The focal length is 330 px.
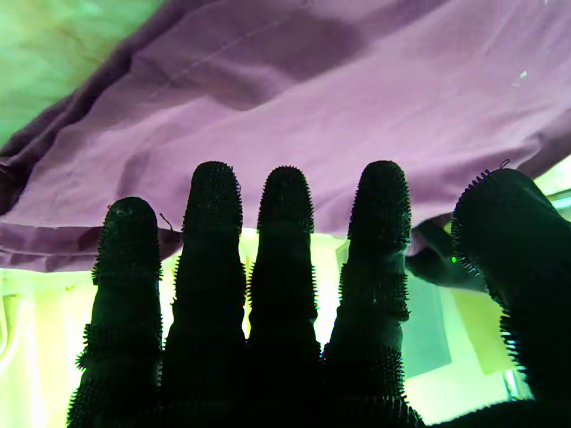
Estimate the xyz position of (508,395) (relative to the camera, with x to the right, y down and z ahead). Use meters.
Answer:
(0.716, 0.585, 1.045)

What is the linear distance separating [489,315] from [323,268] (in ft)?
1.240

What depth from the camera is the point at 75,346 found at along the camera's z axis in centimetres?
52.9

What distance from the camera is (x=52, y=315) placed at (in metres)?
0.527

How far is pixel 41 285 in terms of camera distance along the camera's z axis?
0.479m

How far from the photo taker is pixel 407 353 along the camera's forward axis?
0.899 m

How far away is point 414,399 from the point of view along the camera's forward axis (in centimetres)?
87.6

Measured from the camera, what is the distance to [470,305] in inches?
20.20

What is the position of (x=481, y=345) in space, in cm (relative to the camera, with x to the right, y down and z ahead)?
(30.3, 20.3, 50.6)

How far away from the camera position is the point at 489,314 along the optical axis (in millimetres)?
495

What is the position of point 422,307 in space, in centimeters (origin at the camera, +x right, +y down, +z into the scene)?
(39.9, 27.2, 95.3)

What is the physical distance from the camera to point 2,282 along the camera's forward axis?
0.377 m

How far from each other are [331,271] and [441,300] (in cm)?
41.4

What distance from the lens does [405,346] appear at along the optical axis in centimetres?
90.0
